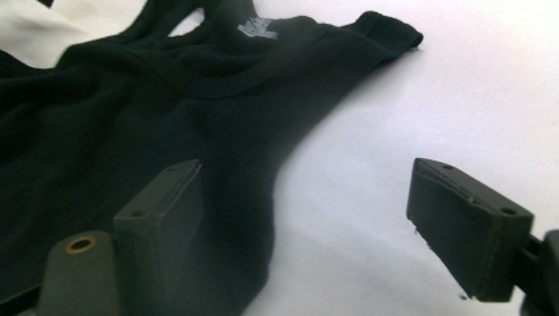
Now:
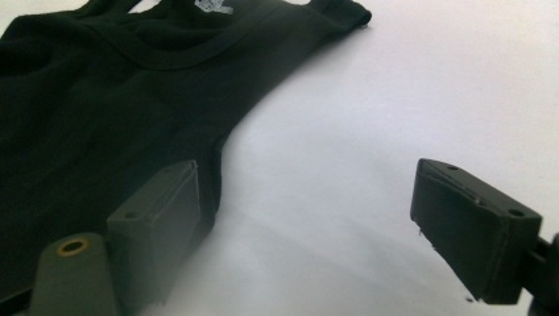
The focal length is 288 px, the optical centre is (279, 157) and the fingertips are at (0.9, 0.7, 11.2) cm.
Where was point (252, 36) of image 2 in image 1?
[299, 62]
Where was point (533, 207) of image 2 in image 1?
out of view
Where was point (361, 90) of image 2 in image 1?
[415, 121]
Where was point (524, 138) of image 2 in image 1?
out of view
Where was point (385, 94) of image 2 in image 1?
[442, 126]
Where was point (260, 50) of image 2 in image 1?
[307, 77]
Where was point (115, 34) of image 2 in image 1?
[159, 62]
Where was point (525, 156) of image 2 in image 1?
out of view
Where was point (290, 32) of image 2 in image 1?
[339, 58]
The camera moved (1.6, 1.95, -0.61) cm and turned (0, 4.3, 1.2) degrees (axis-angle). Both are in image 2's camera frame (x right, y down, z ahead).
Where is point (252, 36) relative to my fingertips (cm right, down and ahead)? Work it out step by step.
In image 1: (299, 62)
Lens distortion: small
Without the rotation = (299, 62) rotated by (0, -4.3, -1.2) degrees = (275, 62)
Disparity in y = 62 - 36 = 26 px
Pixels from centre = 62 - 157 = -95 px
Depth = (focal length * move down - pixels from centre * move ahead) / disparity = (288 * 1.95 - (-95) * (-0.61)) / 26 = (561.6 - 57.95) / 26 = 503.65 / 26 = 19.4 cm
Right of the camera = (x - centre x) * depth / focal length = (252 - 279) * 19.4 / 288 = -1.8 cm
Down from the camera = (y - centre y) * depth / focal length = (36 - 157) * 19.4 / 288 = -8.2 cm
From the fingertips = (right, down, depth) - fingertips = (-1.8, -8.2, 19.4) - (0.9, 0.7, 11.2) = (-2.7, -8.9, 8.2) cm
Between the fingers? no
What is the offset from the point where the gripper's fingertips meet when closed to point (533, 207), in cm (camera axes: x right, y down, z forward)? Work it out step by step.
In image 1: out of view, so can't triangulate
Depth: about 14.0 cm
Right of the camera: about 12.5 cm
Down from the camera: about 2.5 cm
From the fingertips = (right, down, depth) - fingertips = (12.5, 2.5, 14.0) - (0.9, 0.7, 11.2) = (11.6, 1.8, 2.8) cm
Between the fingers? no
